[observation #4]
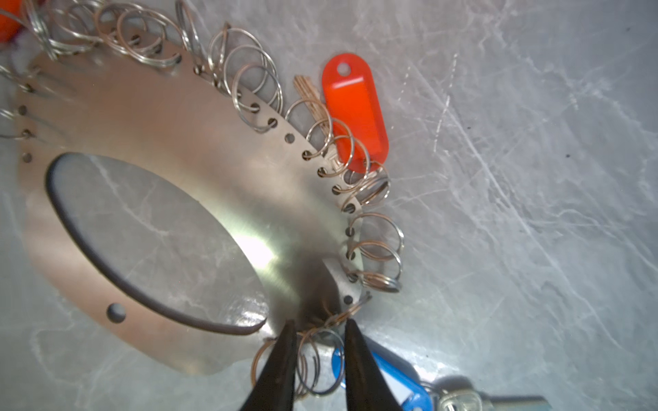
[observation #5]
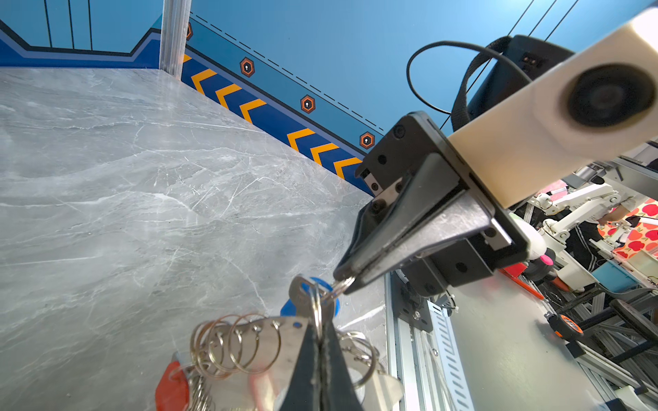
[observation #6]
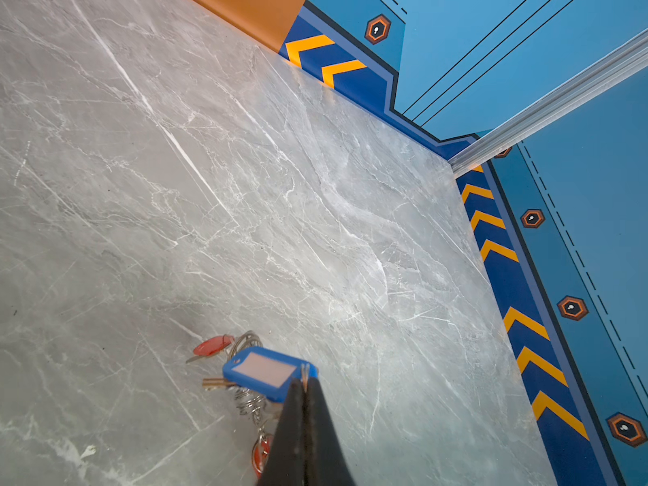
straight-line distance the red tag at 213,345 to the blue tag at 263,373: 0.148 m
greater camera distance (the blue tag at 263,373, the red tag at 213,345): the red tag
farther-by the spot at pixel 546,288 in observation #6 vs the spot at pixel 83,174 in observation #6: 0.412 m
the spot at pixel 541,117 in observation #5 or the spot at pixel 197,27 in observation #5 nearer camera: the spot at pixel 541,117 in observation #5
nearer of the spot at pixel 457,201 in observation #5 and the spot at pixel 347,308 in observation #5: the spot at pixel 457,201 in observation #5
